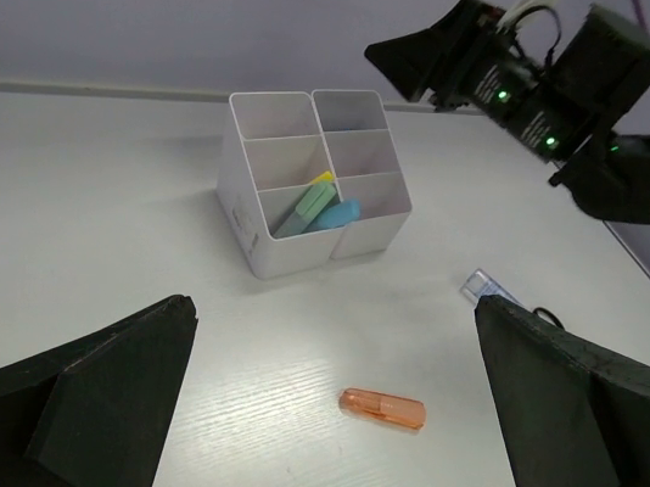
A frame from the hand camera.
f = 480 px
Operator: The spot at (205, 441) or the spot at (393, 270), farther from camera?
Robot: spot at (393, 270)
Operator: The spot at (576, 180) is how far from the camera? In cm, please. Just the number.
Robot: 38.4
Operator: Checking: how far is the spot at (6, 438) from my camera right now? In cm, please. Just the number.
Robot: 7.4
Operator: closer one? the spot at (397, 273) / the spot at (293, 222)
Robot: spot at (293, 222)
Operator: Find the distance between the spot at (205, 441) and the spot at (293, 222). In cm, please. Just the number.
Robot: 22.8
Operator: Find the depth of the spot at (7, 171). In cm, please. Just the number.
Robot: 51.3
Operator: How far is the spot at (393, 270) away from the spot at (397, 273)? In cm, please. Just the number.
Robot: 0.5
